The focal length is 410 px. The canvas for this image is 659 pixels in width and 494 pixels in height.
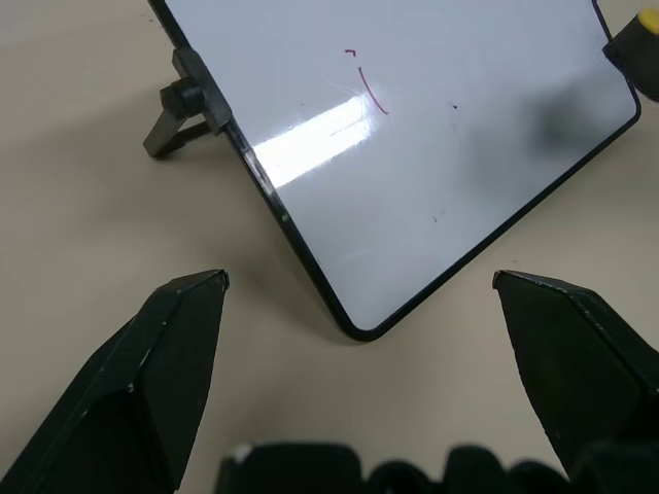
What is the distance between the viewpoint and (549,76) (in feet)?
0.76

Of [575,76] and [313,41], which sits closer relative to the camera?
[313,41]

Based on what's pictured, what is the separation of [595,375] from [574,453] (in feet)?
0.06

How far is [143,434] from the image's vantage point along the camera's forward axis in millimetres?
61

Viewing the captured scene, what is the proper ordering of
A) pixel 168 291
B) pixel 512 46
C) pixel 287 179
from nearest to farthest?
pixel 168 291
pixel 287 179
pixel 512 46

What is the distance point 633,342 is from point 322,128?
5.17 inches

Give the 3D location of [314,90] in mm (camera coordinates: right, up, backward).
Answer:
(-6, 65, -167)

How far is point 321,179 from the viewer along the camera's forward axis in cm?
16.5

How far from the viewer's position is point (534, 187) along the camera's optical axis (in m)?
0.22

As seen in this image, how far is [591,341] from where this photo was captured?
2.69 inches

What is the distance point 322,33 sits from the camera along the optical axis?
0.17m

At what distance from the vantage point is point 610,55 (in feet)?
0.59

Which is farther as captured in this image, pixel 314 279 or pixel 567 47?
pixel 567 47

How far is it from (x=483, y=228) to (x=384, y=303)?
69 mm

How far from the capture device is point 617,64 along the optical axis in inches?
7.02

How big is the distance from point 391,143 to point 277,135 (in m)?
0.05

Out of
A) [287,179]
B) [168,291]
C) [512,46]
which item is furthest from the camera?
[512,46]

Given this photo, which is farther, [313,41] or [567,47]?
[567,47]

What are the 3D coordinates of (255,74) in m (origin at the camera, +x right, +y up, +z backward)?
(-0.028, 0.067, -0.156)

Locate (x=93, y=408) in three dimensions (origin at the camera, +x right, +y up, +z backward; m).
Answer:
(-0.033, -0.022, -0.056)

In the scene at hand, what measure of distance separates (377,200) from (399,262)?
0.095 feet

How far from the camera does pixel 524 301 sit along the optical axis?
0.09m
